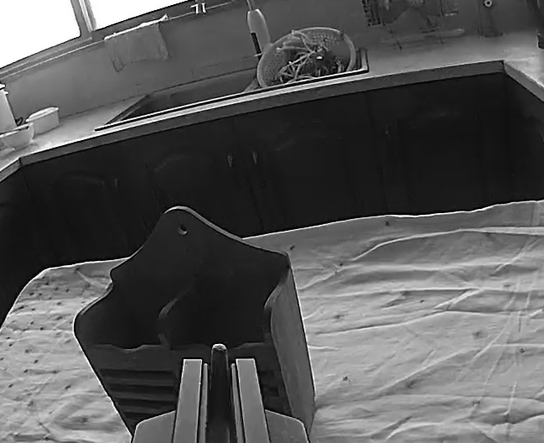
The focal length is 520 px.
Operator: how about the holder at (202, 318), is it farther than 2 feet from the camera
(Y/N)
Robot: N
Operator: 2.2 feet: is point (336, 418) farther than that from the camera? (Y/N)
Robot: N
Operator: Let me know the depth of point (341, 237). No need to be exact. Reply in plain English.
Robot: Roughly 2 feet from the viewpoint.
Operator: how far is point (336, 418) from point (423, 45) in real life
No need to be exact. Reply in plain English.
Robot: Around 4 feet.
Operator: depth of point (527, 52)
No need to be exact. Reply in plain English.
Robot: Point (527, 52) sits about 4 feet away.
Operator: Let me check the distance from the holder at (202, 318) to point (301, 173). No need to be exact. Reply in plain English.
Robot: It's about 3 feet.
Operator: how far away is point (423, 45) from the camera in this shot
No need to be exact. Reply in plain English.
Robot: Point (423, 45) sits about 5 feet away.
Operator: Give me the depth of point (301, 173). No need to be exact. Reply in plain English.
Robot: It's roughly 5 feet from the lens.
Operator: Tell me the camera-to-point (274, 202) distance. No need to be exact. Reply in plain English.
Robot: 5 feet or so.
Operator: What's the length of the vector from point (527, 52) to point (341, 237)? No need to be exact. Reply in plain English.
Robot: Straight line: 3 feet.
